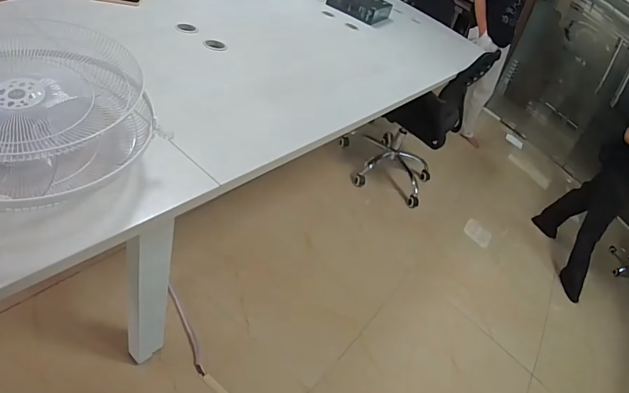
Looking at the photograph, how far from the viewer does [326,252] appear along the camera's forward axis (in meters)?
1.92

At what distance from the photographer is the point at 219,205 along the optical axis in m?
1.76

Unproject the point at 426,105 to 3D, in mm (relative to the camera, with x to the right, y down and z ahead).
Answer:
(545, -419, 2004)

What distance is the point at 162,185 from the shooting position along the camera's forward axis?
67.2cm

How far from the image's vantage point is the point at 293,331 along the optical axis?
1.51 meters

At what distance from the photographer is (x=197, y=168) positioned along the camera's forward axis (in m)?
0.74

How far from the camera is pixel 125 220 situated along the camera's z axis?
0.60m

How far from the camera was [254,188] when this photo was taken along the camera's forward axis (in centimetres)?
194.9

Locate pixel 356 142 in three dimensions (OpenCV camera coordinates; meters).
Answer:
(0.263, -0.323, 2.642)

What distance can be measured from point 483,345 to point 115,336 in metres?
1.54

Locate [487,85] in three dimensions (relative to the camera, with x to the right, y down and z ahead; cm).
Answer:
(143.5, -85.2, 324.9)

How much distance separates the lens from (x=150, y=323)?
1.10 meters

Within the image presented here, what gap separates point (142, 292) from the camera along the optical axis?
0.99 meters
